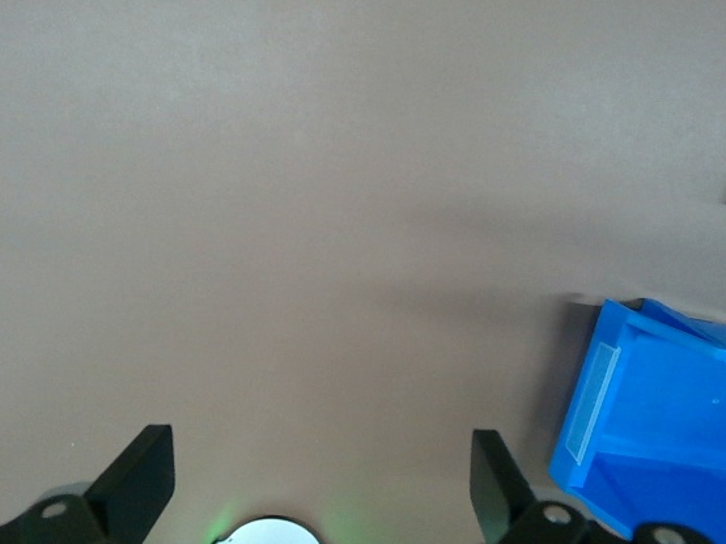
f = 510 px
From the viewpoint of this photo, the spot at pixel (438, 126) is 553 millimeters away.
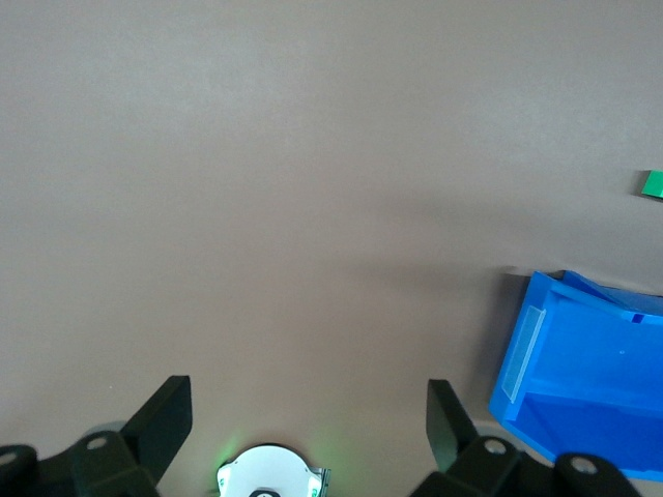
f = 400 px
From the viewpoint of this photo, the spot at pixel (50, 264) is 596 millimeters away.
